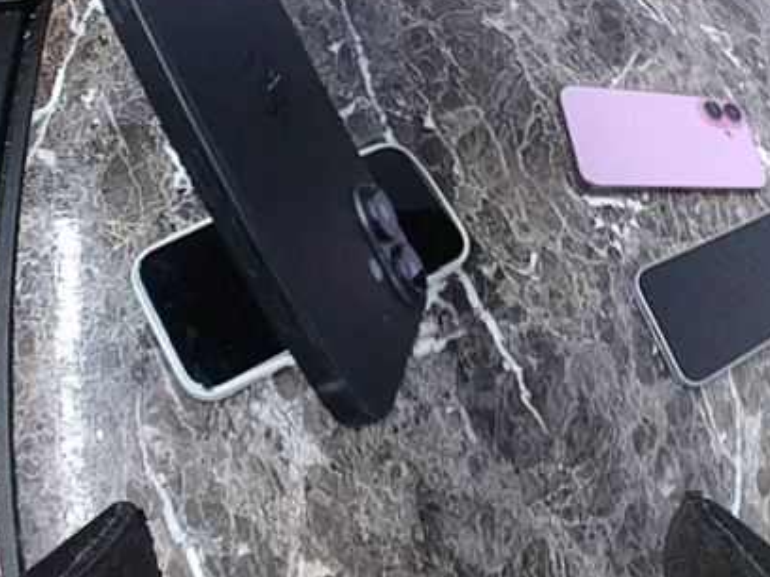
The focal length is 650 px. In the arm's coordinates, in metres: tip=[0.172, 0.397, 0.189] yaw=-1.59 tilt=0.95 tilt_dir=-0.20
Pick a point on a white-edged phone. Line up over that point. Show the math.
White-edged phone: at (221, 347)
Going straight down, the gripper lands at: (307, 532)
Gap right in the image ≈ -0.041 m
Gap up in the image ≈ 0.074 m
Image right, in the arm's axes = (cos(yaw), sin(yaw)) = (cos(-1.59), sin(-1.59)) = (-0.019, -1.000)
Image up, in the arm's axes = (-sin(yaw), cos(yaw)) = (1.000, -0.019)
Move = gap right · image right + gap up · image up = -0.041 · (-0.019, -1.000) + 0.074 · (1.000, -0.019) = (0.075, 0.040) m
New position = tip + move = (0.172, 0.397) + (0.075, 0.040) = (0.247, 0.437) m
Distance to move = √(0.075² + 0.040²) = 0.085 m
Lined up already (within 0.02 m)? 0.085 ≥ 0.02, so no
